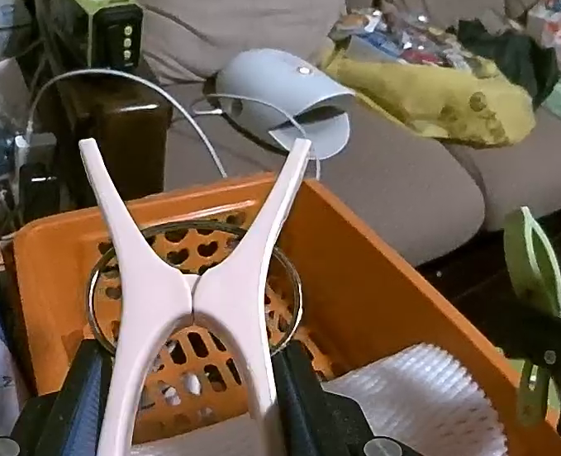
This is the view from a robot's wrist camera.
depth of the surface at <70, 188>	0.54 meters
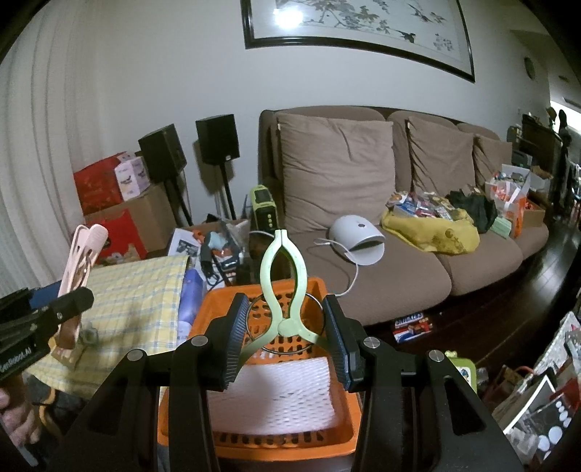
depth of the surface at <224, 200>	1.25 meters
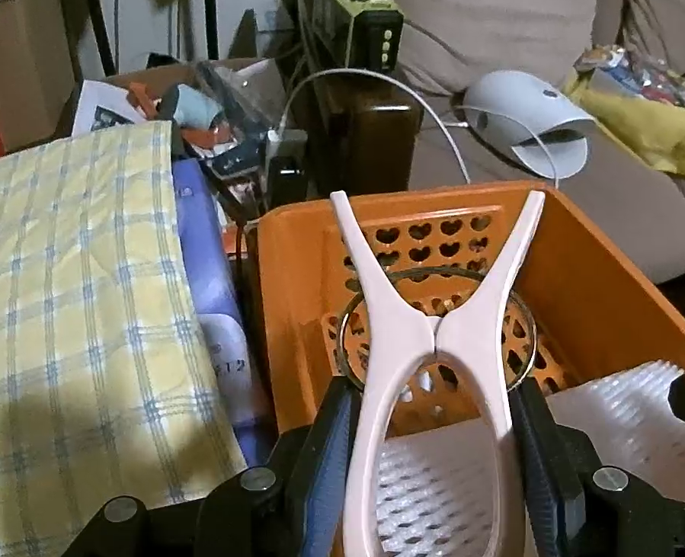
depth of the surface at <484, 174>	0.64 meters
